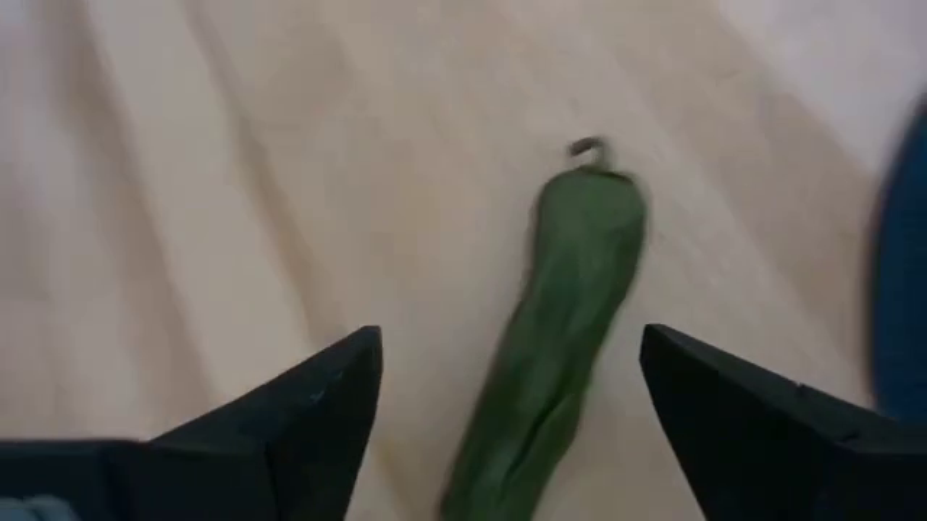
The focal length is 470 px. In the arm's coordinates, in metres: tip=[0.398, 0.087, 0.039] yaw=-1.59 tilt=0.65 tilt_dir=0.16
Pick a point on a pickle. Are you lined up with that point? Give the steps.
Pickle: at (558, 326)
Going straight down, the gripper lands at: (514, 351)
Offset right in the picture ≈ 0.012 m
Offset up in the picture ≈ 0.006 m
Picture right, in the arm's axes = (cos(yaw), sin(yaw)) = (cos(-1.59), sin(-1.59)) = (-0.019, -1.000)
Picture up, in the arm's axes = (-sin(yaw), cos(yaw)) = (1.000, -0.019)
Move = offset right · picture right + offset up · picture up = 0.012 · (-0.019, -1.000) + 0.006 · (1.000, -0.019) = (0.006, -0.012) m
Target = tip + move = (0.398, 0.087) + (0.006, -0.012) = (0.404, 0.075) m
Length of the move = √(0.006² + (-0.012)²) = 0.013 m
Lined up (within 0.02 m)? 0.013 < 0.02, so yes
